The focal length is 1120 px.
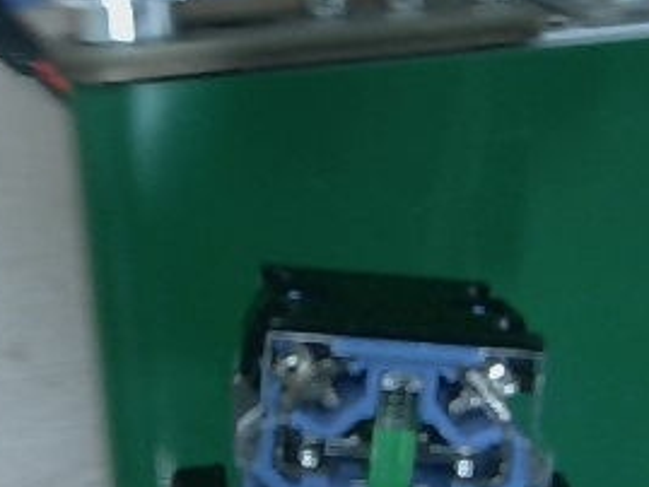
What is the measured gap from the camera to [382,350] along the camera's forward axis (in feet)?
0.458

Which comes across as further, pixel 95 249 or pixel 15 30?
pixel 15 30

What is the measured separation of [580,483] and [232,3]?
0.366 ft

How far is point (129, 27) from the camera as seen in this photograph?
0.175m

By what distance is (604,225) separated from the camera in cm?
20.1

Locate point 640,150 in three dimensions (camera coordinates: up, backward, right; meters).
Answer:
(0.016, -0.197, 0.055)

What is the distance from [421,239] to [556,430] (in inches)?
1.88

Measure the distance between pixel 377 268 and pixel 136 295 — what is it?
0.042 metres

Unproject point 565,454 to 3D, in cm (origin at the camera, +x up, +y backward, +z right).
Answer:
(-3.9, -21.6, 4.5)

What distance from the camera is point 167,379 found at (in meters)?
0.195

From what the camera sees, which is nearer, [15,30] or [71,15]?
[71,15]

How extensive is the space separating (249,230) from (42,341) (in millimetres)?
98

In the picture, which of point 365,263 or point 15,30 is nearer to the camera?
point 365,263

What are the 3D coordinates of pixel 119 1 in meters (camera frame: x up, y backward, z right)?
(0.038, -0.172, -0.032)

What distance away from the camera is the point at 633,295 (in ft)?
0.679

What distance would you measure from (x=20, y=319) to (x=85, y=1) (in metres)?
0.112

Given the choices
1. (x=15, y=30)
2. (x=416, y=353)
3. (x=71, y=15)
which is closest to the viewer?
(x=416, y=353)

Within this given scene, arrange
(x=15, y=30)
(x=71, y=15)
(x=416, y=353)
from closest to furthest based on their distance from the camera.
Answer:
(x=416, y=353) → (x=71, y=15) → (x=15, y=30)

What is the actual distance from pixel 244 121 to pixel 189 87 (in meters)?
0.011

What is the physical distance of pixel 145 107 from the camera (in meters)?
0.177

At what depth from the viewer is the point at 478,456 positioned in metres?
0.141

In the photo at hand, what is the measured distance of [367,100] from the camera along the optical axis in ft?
0.603

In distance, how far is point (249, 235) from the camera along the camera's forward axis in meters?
0.188
